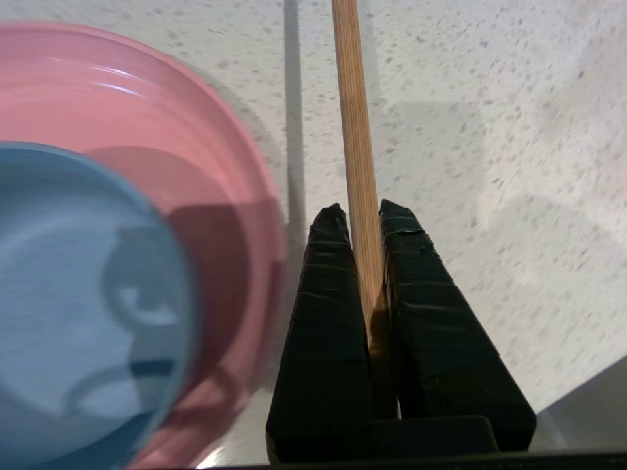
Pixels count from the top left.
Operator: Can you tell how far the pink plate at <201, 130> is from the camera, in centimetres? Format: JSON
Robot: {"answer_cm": 19.3}
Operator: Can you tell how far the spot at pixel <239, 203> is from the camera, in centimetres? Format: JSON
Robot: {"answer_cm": 19.2}
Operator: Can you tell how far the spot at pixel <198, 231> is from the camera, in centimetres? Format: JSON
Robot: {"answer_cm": 19.4}
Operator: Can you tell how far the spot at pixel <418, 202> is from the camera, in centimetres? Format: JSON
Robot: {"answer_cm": 20.3}
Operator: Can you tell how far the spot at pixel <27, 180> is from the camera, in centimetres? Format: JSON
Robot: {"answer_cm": 16.7}
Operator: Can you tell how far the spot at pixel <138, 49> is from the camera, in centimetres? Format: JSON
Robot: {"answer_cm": 18.6}
